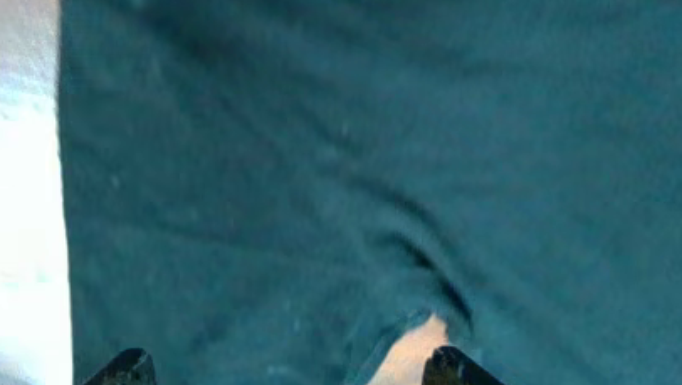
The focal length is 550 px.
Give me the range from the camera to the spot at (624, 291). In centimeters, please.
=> 29.8 centimeters or so.
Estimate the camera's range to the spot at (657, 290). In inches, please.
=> Maybe 12.0 inches.
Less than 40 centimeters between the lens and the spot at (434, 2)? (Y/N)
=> Y
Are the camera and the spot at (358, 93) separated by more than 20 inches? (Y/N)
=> N
